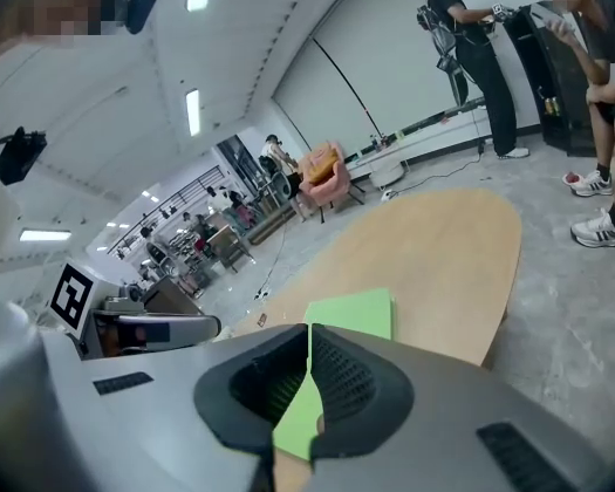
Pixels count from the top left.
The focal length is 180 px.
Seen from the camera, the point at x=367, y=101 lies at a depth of 2.3 m.
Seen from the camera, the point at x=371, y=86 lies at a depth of 2.1 m.
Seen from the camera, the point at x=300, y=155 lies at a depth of 4.2 m.
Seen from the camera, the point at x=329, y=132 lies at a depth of 3.4 m.
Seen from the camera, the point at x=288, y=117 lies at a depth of 3.8 m.
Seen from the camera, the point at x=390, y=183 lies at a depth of 2.2 m.
